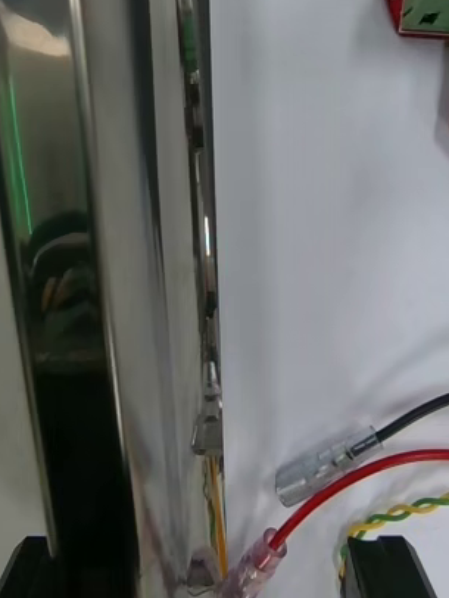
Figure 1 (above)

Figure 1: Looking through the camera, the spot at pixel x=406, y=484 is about 4.5 inches away.
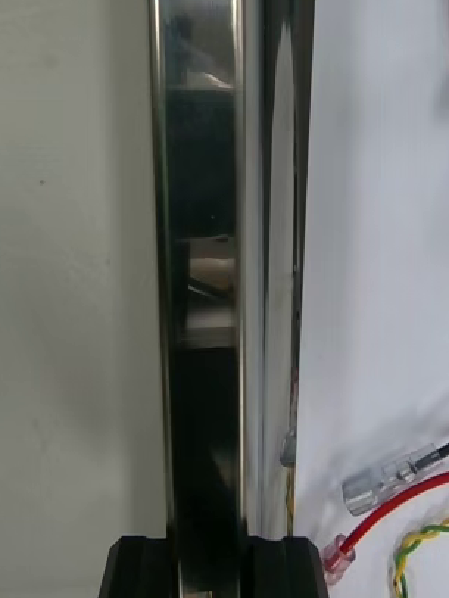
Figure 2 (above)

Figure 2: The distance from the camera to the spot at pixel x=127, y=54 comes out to 3.9 inches.
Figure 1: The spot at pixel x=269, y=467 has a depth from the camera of 4.4 inches.
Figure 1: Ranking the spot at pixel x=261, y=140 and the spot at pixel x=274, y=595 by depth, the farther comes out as the spot at pixel x=274, y=595.
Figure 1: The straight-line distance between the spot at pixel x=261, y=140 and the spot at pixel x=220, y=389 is 1.7 inches.
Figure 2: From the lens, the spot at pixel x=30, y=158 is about 4.1 inches away.
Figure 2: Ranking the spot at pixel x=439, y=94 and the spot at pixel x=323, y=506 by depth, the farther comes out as the spot at pixel x=323, y=506.
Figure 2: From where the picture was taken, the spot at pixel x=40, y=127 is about 4.0 inches away.
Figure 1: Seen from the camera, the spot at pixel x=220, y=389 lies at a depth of 4.2 inches.
